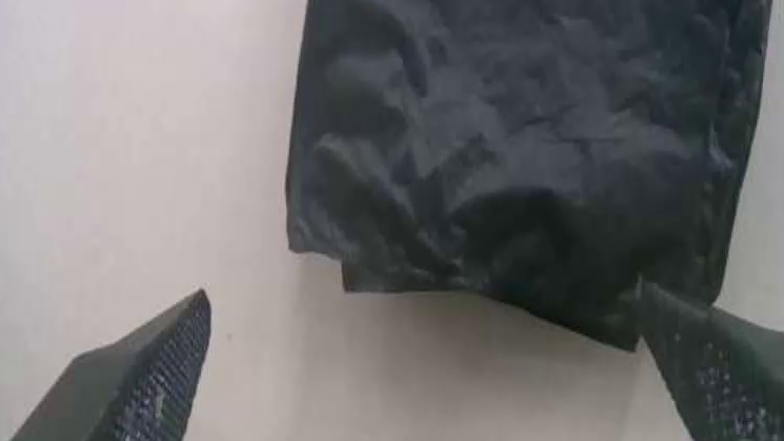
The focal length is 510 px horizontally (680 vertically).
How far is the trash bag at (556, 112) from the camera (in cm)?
36.6
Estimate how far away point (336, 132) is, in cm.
40.5
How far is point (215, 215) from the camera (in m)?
0.534
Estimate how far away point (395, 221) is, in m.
0.391
